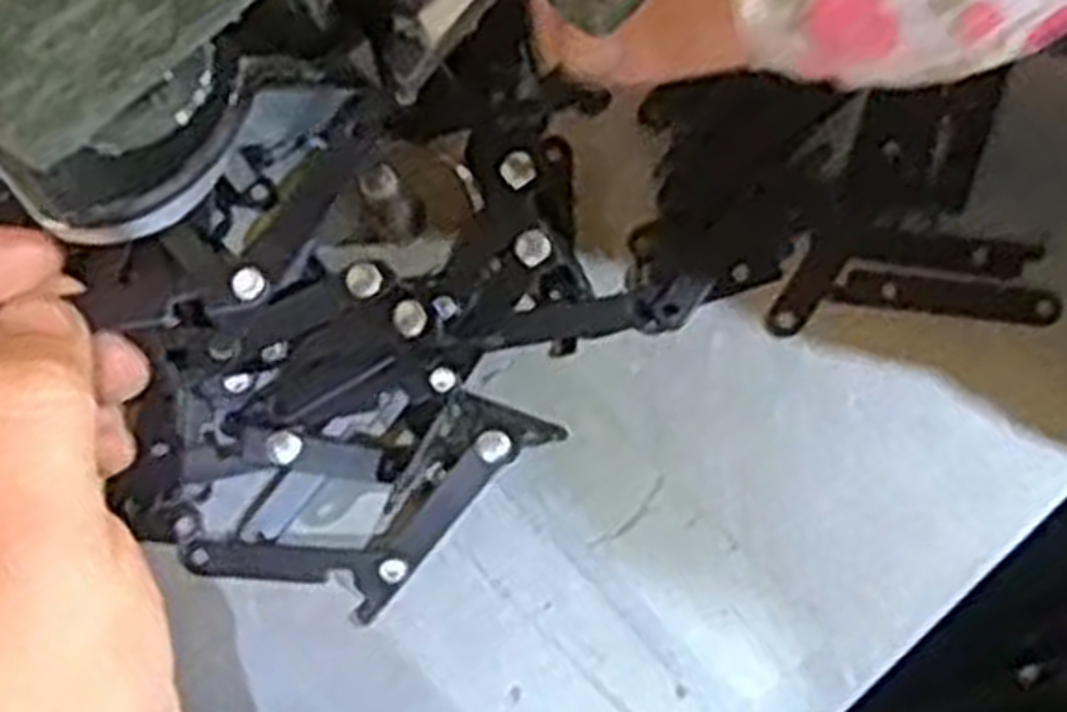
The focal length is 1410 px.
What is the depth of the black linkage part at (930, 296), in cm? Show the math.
Edges: (835, 284), (1061, 309)
Physical size ~ 5.5 cm
Size in the image = sqrt((1061 - 835)**2 + (309 - 284)**2) = 227 px
Depth = focal length * physical size / size in the image = 1410 * 5.5 / 227 = 34.2 cm
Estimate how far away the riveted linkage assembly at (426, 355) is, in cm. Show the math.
Edges: (142, 539), (566, 141)
Physical size ~ 13.4 cm
Size in the image = sqrt((566 - 142)**2 + (539 - 141)**2) = 582 px
Depth = focal length * physical size / size in the image = 1410 * 13.4 / 582 = 32.5 cm
